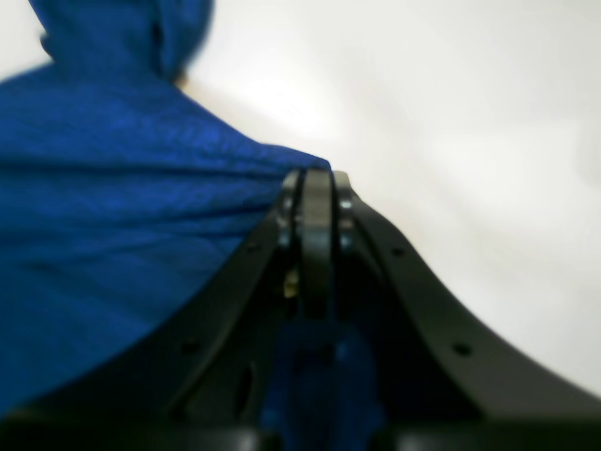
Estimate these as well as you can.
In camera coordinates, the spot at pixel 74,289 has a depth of 6.2 inches.
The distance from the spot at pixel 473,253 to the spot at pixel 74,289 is 7.4 inches.
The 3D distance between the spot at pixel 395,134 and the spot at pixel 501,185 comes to 2.3 inches.
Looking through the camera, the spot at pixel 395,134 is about 6.7 inches away.
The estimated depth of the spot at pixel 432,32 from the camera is 6.6 inches.
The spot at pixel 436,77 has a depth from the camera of 6.6 inches.
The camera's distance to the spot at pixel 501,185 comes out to 6.6 inches.
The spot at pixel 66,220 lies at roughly 5.9 inches from the camera.
